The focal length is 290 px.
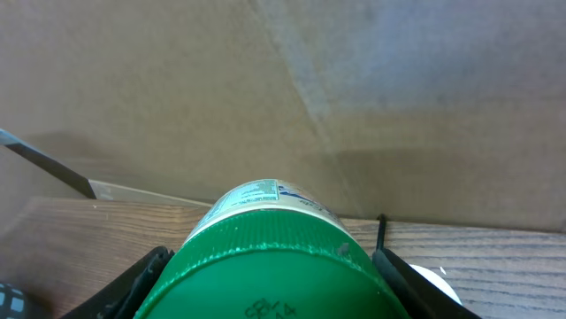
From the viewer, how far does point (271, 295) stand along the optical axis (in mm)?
62

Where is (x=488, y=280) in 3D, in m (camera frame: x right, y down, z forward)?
(0.146, 0.085, 0.199)

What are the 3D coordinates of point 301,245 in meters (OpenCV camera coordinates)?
(0.005, 0.020, 0.066)

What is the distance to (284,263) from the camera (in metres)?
0.064

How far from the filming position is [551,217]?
0.622 ft

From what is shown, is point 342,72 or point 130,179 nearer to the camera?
point 342,72

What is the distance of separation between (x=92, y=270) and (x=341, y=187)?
0.371 metres

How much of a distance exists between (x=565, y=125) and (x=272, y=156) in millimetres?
169

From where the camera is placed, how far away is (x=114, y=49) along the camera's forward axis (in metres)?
0.179

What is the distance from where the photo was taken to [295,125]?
0.188 metres

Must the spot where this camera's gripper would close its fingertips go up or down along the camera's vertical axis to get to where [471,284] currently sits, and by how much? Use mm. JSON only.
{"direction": "down", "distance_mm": 55}

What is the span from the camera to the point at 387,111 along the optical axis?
6.14 inches

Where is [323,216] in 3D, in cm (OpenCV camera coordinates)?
(1.3, 1.8, 8.8)

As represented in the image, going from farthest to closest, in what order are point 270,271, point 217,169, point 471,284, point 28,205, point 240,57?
point 28,205, point 217,169, point 471,284, point 240,57, point 270,271

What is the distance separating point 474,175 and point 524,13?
0.341 ft

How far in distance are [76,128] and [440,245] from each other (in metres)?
0.369

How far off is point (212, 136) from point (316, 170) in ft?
0.284

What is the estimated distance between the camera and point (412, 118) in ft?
0.508

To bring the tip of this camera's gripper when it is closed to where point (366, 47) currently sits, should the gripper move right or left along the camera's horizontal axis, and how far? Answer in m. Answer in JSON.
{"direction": "right", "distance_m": 0.039}

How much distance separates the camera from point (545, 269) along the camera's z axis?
19.0cm

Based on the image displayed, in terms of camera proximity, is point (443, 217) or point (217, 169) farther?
point (217, 169)

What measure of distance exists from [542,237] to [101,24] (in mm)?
320

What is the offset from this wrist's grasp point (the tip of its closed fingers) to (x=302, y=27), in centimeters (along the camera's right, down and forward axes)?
(1.0, -9.4, 3.6)

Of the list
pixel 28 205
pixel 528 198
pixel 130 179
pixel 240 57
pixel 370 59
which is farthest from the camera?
pixel 28 205

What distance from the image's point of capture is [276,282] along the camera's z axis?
0.063 metres

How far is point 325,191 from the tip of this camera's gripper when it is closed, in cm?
16.0
